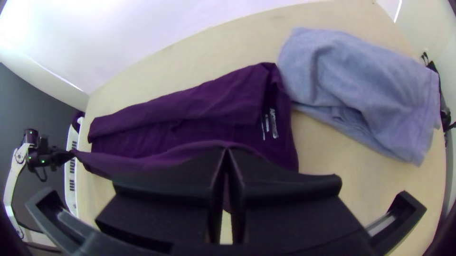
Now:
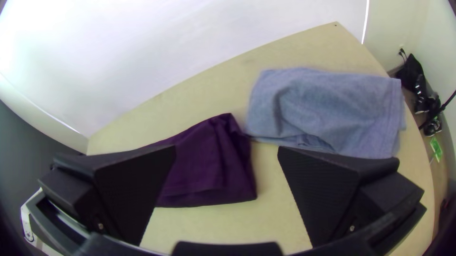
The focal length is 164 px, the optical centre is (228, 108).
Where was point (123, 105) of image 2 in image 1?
[131, 59]
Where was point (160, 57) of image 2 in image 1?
[176, 7]
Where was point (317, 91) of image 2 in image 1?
[361, 58]
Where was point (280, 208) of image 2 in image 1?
hidden
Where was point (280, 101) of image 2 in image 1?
[318, 62]
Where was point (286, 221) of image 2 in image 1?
hidden
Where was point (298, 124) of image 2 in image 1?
[337, 93]
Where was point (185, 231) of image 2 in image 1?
hidden
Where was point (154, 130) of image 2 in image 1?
[160, 83]
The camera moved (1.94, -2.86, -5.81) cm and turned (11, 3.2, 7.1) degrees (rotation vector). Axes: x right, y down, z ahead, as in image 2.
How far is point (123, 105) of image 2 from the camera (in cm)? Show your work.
Match in image 1: (131, 59)
Lens distortion: too large to triangulate
Estimated depth ≈ 68.9 cm
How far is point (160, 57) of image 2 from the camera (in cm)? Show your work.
Match in image 1: (176, 7)
Lens distortion: too large to triangulate
Estimated depth ≈ 52.7 cm
